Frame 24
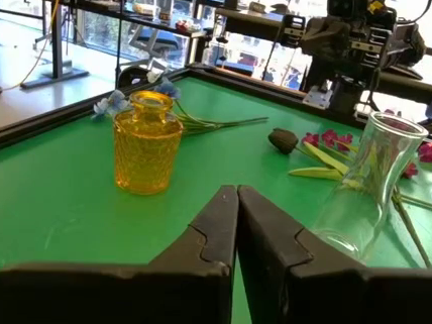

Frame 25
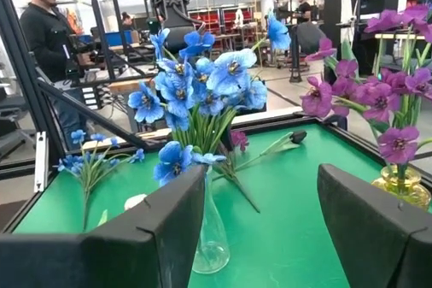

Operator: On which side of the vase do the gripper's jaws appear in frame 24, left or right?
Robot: right
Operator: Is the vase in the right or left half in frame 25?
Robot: right
